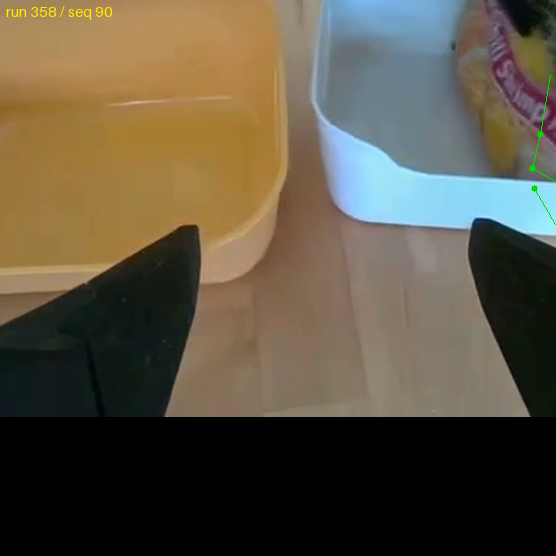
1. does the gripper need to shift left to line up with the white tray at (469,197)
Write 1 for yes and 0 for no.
0
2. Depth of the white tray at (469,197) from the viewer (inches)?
7.7
